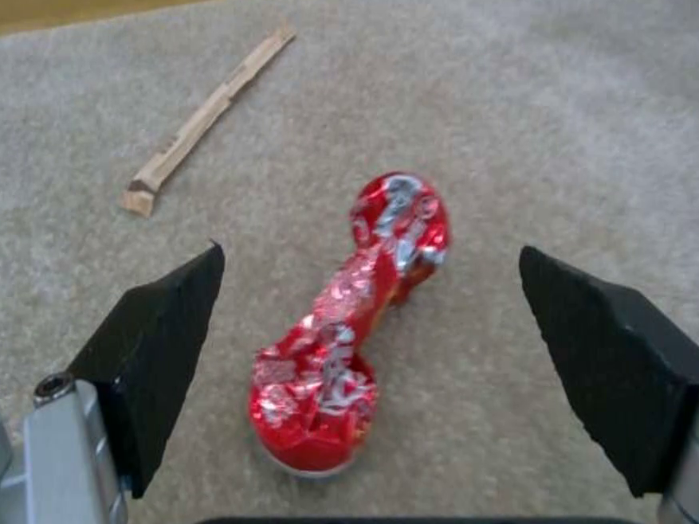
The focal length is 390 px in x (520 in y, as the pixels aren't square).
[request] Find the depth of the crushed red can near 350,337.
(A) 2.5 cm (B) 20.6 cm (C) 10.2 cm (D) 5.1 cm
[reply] (B)
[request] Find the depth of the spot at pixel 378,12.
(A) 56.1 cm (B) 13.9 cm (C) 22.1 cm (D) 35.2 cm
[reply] (A)
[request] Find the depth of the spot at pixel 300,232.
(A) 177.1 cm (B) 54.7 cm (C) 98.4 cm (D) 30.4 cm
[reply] (D)
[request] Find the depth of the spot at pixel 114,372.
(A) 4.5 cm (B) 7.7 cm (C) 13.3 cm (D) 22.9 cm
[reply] (B)
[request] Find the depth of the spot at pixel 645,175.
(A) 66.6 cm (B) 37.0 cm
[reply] (B)
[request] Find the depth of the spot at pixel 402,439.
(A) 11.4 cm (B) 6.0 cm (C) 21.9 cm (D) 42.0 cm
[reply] (C)
